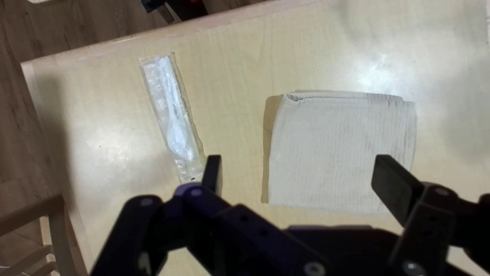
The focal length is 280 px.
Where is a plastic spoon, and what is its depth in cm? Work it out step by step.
Location: (177, 130)
Endpoints: (158, 122), (189, 113)
Apparent size = √((189 − 158)² + (122 − 113)²) = 32 px
Actual size ≈ 5.0 cm
Depth = focal length × actual size / apparent size = 280 × 5.0 / 32 = 43.8 cm
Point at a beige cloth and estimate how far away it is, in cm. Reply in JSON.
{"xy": [336, 153], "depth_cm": 44.8}
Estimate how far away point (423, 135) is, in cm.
45.7
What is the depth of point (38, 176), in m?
1.243
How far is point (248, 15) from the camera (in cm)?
43.7
